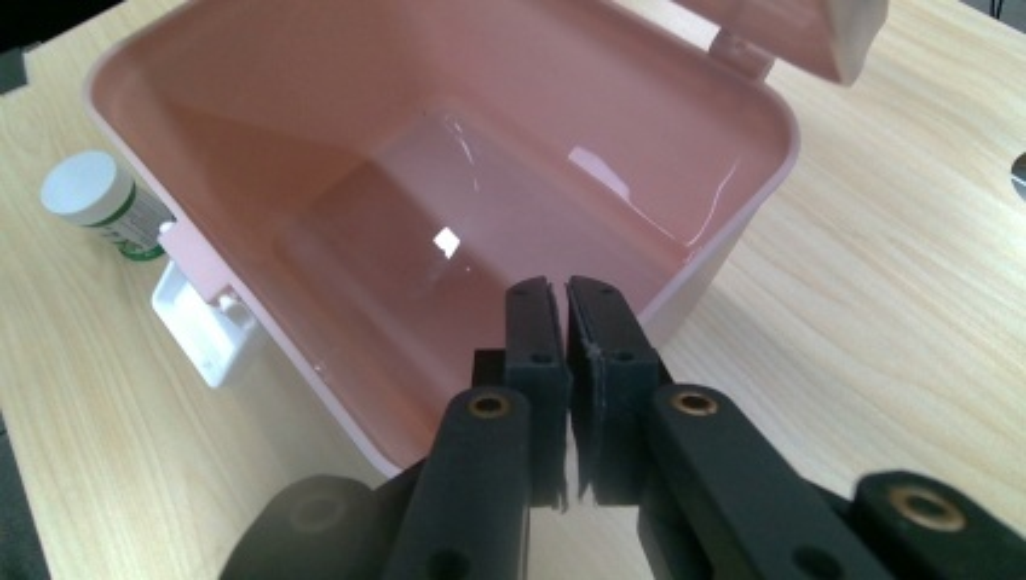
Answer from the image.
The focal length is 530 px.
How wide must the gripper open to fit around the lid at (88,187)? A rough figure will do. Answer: ~4 centimetres
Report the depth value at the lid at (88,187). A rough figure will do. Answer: ~27 centimetres
